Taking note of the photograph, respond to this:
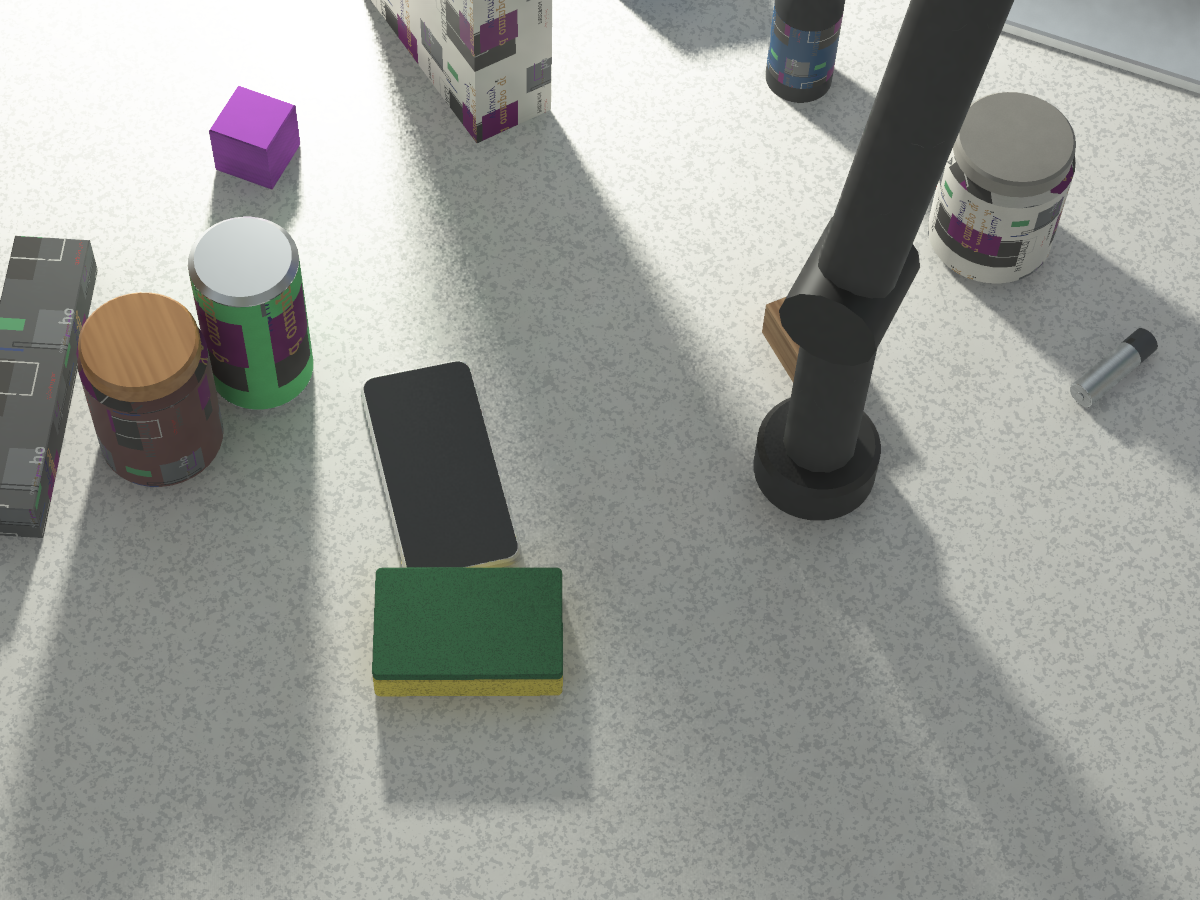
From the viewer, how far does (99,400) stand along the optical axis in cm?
140.4

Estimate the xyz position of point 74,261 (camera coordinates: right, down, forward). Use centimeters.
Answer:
(-33.5, -12.0, 152.6)

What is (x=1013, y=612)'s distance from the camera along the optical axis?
1450 millimetres

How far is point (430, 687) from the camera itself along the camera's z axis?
4.588ft

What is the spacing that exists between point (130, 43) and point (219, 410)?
0.334 metres

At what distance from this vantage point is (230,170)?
5.258 feet

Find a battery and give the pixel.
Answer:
(1113,367)

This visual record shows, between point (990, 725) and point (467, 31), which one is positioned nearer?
point (990, 725)

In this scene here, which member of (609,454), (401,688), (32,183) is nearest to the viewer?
(401,688)

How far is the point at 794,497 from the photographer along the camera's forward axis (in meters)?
1.458

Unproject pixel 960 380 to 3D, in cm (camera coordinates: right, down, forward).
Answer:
(23.1, -4.5, 153.7)

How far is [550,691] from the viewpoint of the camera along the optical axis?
1406mm

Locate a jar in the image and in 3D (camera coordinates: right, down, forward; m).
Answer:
(150, 389), at (-0.261, -0.035, 1.388)

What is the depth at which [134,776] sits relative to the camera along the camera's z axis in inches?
54.30

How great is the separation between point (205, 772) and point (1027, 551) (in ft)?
1.686

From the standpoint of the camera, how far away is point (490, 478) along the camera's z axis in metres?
1.480

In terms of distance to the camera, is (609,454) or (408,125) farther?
(408,125)

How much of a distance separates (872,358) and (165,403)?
412mm

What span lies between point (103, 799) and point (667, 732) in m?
0.327
